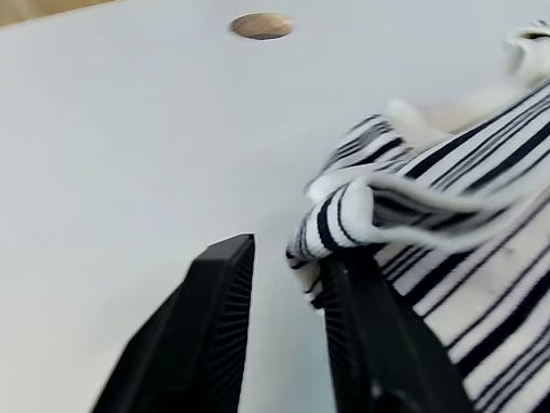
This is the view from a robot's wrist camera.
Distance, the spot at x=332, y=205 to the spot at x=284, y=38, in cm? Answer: 21.7 cm
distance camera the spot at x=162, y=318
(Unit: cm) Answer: 6.3 cm
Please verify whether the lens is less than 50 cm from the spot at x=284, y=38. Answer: Yes
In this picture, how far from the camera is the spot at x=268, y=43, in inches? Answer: 9.6 in
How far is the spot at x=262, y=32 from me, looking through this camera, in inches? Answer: 10.1 in
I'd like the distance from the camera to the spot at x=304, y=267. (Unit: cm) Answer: 8.8 cm
